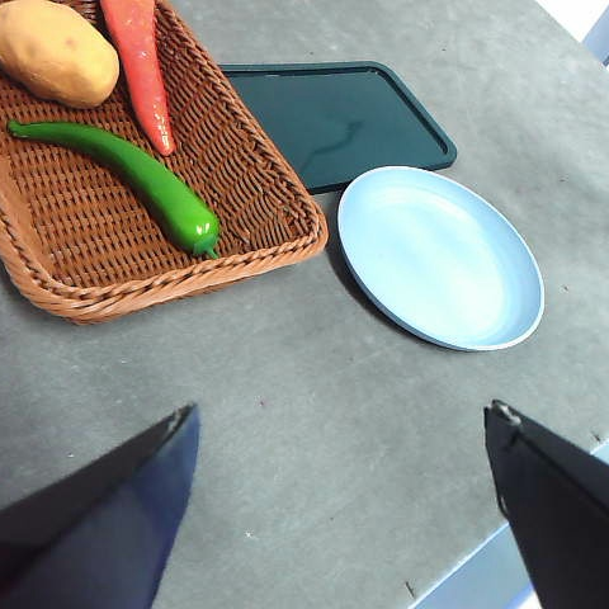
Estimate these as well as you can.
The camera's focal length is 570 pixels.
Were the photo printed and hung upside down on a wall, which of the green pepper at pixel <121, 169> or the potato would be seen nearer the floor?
The potato.
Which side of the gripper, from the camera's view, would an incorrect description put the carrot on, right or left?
Right.
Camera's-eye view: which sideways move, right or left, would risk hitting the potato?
Left.
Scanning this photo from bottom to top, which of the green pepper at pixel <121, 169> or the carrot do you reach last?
The carrot.
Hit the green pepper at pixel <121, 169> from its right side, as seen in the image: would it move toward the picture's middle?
No.
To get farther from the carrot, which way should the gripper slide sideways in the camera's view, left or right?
Right.
